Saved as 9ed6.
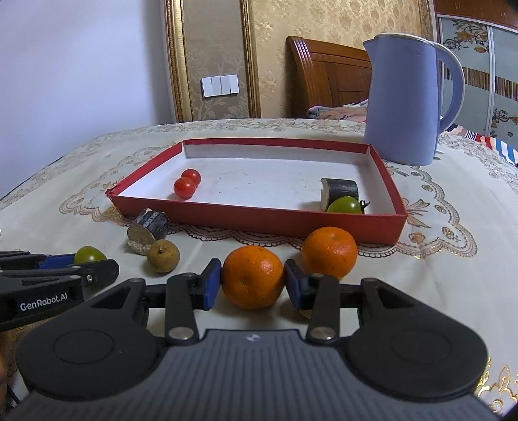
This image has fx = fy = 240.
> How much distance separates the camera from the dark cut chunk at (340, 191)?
approximately 22.7 cm
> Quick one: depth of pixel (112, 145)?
approximately 59.9 cm
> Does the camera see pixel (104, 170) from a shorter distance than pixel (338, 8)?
yep
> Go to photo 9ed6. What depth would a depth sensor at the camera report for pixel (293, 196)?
approximately 28.2 cm
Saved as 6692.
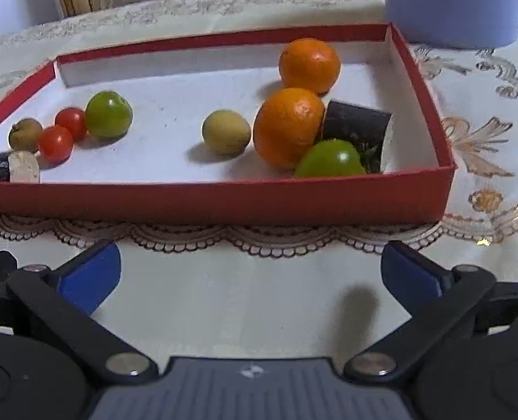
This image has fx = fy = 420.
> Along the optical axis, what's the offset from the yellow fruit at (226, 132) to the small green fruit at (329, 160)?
approximately -5.0 cm
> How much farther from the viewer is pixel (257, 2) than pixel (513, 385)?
approximately 47.2 cm
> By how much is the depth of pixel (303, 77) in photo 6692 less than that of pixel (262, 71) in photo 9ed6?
82.6 cm
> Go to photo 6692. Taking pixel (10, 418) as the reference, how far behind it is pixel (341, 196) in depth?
approximately 13.7 cm
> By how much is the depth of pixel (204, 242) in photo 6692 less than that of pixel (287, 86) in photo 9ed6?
100.8 cm
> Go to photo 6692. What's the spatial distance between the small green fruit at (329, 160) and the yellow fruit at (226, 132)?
approximately 7.5 cm
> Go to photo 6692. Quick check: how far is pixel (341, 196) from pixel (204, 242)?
approximately 7.1 cm
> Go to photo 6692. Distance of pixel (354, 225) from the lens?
approximately 20.0 cm
